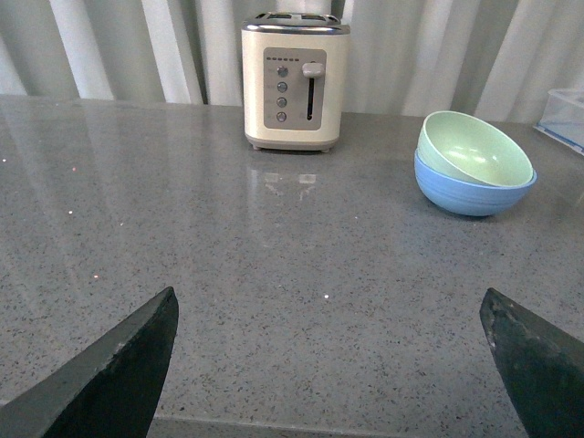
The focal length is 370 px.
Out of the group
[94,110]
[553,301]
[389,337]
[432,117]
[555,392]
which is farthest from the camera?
[94,110]

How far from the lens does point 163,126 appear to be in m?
0.672

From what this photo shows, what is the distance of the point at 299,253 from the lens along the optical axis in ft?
1.175

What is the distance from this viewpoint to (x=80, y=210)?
16.22 inches

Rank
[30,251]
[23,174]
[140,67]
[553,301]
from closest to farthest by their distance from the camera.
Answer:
[553,301] < [30,251] < [23,174] < [140,67]

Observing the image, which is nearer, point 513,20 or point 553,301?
point 553,301

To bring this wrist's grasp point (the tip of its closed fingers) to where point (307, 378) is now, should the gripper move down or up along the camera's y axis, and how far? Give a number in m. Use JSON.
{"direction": "down", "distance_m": 0.081}

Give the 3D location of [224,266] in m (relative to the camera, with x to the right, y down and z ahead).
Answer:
(-0.062, 0.039, 0.336)

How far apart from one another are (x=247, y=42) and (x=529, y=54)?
0.572 m

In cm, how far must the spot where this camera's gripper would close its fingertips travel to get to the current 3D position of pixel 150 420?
5.2

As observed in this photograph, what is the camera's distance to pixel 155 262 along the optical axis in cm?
33.9

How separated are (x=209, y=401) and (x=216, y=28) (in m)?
0.700

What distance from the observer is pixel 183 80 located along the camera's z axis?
767 millimetres

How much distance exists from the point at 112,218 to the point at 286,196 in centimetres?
20.1

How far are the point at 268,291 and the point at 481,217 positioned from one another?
27.7cm

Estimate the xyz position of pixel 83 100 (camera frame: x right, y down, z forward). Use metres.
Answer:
(-0.465, -0.276, 0.806)

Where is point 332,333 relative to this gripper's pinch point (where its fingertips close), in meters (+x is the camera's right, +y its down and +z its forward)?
(0.022, 0.061, 0.173)

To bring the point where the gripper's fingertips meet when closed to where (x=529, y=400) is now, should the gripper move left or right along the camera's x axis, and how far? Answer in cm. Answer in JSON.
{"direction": "right", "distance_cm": 4.5}

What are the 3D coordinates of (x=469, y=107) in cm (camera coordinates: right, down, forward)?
(38.6, -25.5, 78.5)

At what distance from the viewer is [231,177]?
497 mm

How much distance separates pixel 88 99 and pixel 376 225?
74.2 cm

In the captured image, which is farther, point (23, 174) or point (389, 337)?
point (23, 174)

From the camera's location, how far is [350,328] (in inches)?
10.99

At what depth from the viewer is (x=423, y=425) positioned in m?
0.218

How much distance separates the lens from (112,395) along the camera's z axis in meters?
0.070

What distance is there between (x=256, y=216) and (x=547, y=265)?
0.302 meters

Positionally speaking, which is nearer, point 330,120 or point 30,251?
point 30,251
